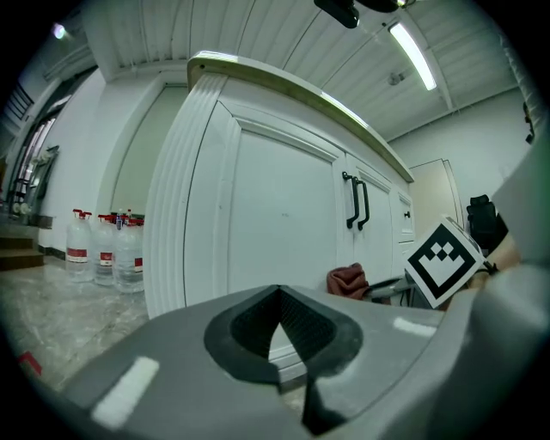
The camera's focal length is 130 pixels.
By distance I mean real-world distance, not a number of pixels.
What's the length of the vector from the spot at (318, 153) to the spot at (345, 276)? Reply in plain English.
About 23.1 cm.

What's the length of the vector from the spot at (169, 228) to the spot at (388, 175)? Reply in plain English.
About 62.7 cm.

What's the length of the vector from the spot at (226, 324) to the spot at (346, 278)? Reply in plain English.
About 19.4 cm.

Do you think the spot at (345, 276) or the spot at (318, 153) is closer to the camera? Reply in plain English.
The spot at (345, 276) is closer.

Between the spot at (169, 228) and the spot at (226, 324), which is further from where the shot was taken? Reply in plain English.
The spot at (169, 228), it's more distant.

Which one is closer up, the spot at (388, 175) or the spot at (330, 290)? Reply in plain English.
The spot at (330, 290).

